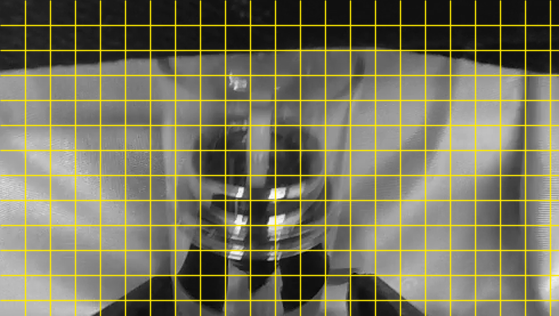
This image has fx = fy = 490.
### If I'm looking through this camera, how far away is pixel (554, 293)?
Around 12 cm

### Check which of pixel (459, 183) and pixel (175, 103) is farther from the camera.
Pixel (459, 183)

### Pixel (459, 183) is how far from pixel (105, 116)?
Around 9 cm

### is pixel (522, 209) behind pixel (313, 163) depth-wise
Yes

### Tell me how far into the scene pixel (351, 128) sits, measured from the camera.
Around 12 cm

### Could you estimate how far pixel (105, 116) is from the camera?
Around 11 cm

